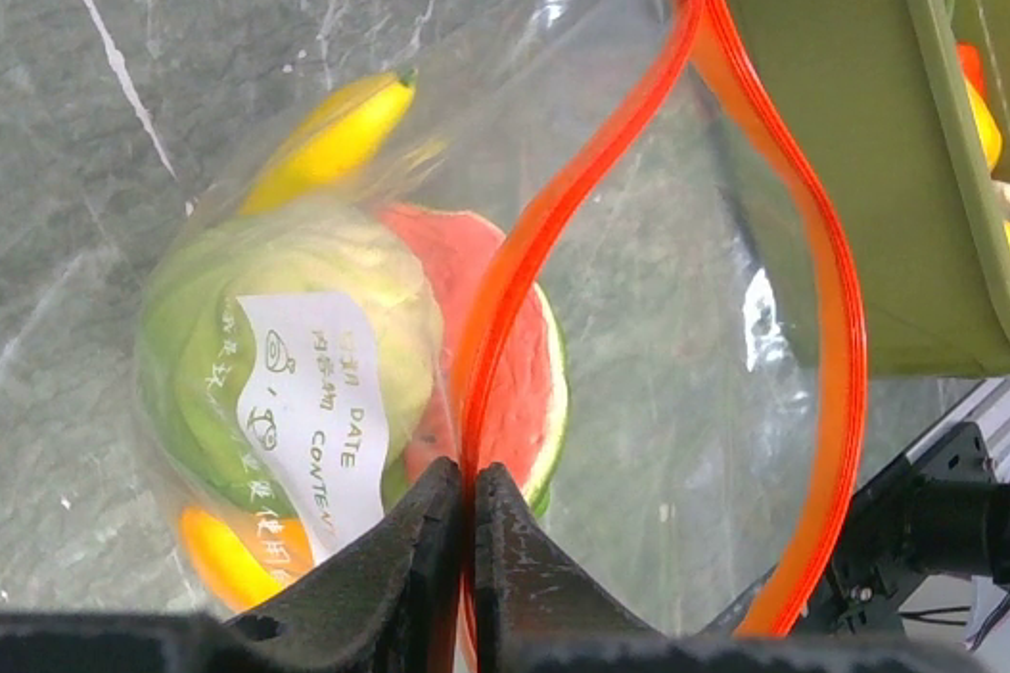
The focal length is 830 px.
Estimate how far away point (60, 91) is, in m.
0.33
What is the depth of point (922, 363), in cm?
44.6
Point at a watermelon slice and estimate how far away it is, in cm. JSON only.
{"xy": [451, 238], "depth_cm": 28.1}
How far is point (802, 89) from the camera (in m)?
0.43
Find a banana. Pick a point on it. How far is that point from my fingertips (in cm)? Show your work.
Where the fingertips would meet: at (468, 471), depth ~ 14.9 cm
Banana: at (338, 139), depth ~ 27.9 cm
Ahead = object depth - fingertip depth = 27.9 - 14.9 = 13.0 cm
Right of the fingertips ~ -4.9 cm
Down from the fingertips ~ -9.7 cm
Total distance = sqrt(ahead**2 + right**2 + down**2) = sqrt(13.0**2 + (-4.9)**2 + (-9.7)**2) = 16.9 cm
